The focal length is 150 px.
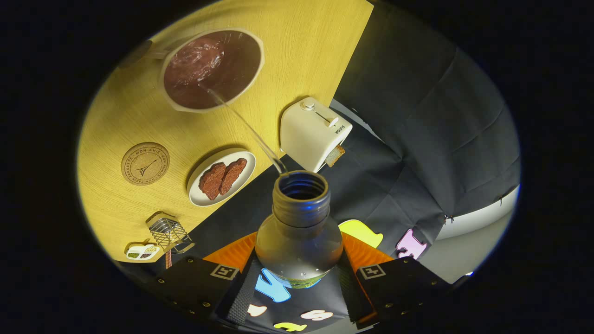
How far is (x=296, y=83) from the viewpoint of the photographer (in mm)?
305

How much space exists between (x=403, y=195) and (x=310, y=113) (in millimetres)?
853

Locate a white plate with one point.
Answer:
(199, 196)

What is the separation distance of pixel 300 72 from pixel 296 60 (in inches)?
1.80

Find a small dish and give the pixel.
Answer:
(142, 251)

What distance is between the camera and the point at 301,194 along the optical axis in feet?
0.324

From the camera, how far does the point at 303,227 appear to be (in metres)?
0.080

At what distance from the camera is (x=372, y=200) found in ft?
2.492

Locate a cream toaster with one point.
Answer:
[315,133]

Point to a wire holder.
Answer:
[168, 232]

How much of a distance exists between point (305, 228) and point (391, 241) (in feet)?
3.032

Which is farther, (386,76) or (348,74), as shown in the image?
(348,74)

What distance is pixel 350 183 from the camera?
2.523 ft

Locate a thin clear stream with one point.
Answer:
(265,149)

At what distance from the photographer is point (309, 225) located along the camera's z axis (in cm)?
8.0

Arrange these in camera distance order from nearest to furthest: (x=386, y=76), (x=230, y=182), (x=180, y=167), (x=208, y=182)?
(x=180, y=167), (x=208, y=182), (x=230, y=182), (x=386, y=76)

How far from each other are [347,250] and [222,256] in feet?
0.316

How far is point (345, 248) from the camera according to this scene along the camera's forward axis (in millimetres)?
104

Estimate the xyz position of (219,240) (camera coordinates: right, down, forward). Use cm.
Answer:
(-36.4, 34.6, 55.3)

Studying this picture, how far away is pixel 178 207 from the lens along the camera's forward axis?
0.278 m

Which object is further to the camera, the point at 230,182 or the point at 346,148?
the point at 346,148

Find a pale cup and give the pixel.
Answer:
(212, 68)

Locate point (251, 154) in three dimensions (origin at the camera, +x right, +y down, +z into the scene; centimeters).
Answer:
(-11.9, -5.3, 35.4)
